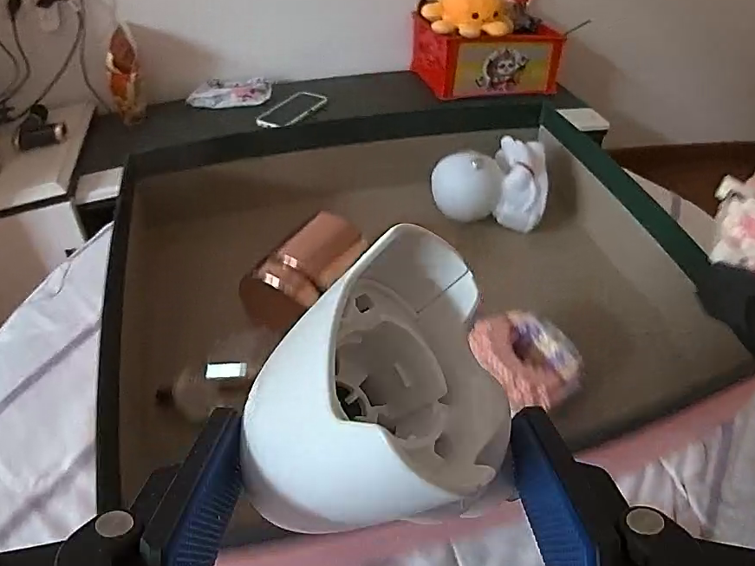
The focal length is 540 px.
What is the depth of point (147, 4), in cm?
100.3
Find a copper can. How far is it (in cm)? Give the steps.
Pixel: (316, 255)
Endpoints: (251, 318), (348, 221)
Span in pixels = sqrt((348 - 251)**2 + (318 - 221)**2) = 137 px
True span ~ 6.4 cm
Depth = focal length * true span / span in pixels = 540 * 6.4 / 137 = 25.2 cm
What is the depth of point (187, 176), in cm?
30.3
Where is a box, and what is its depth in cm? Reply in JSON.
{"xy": [518, 63], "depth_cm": 115.2}
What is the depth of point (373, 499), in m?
0.082
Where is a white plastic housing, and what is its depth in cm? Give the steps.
Pixel: (379, 349)
Endpoints: (250, 394), (477, 362)
Span in pixels = sqrt((477 - 250)**2 + (394 - 362)**2) = 229 px
True span ~ 4.5 cm
Depth = focal length * true span / span in pixels = 540 * 4.5 / 229 = 10.6 cm
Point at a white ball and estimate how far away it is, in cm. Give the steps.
Pixel: (465, 180)
Endpoints: (431, 186), (501, 186)
Span in pixels = 501 - 431 = 70 px
True span ~ 4.1 cm
Depth = focal length * true span / span in pixels = 540 * 4.1 / 70 = 31.6 cm
